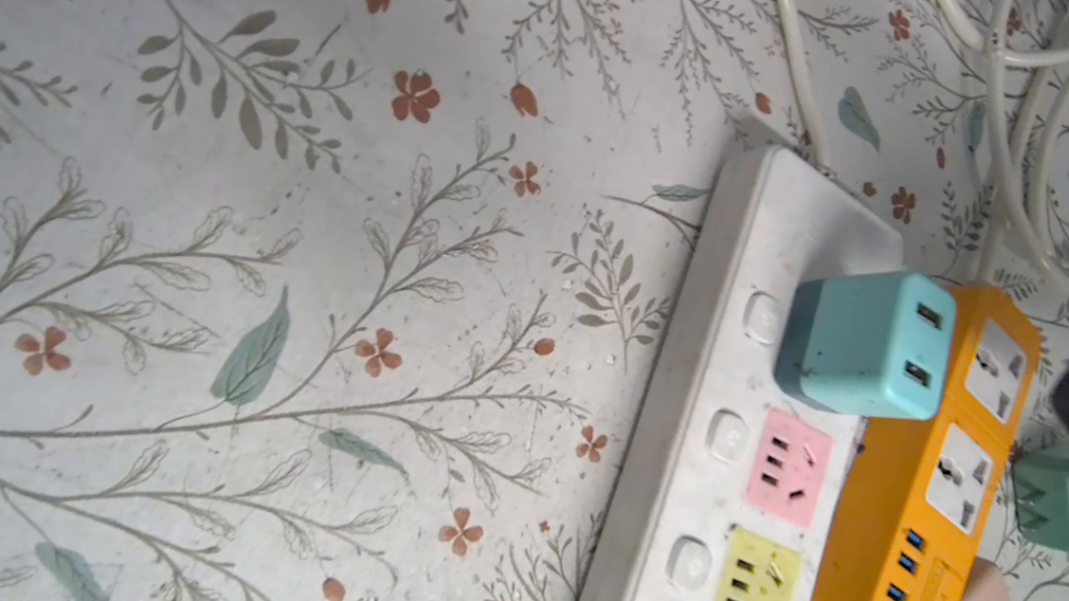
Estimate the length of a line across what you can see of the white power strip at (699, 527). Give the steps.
Real size ≈ 8.1 cm
Edges: (612, 499), (817, 566)
Apparent size = sqrt((817 - 612)^2 + (566 - 499)^2) = 216 px
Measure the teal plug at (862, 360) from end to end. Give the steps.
Real size ≈ 4.2 cm
Edges: (854, 413), (877, 274)
Apparent size = sqrt((877 - 854)^2 + (413 - 274)^2) = 141 px
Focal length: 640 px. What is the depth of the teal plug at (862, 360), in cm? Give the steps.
Distance = focal length * real size / apparent size = 640 * 4.2 / 141 = 19.1 cm
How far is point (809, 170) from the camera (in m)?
0.240
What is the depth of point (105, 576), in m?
0.173
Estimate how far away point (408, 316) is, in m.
0.208
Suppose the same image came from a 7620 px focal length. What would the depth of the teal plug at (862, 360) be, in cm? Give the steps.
Distance = focal length * real size / apparent size = 7620 * 4.2 / 141 = 227.0 cm
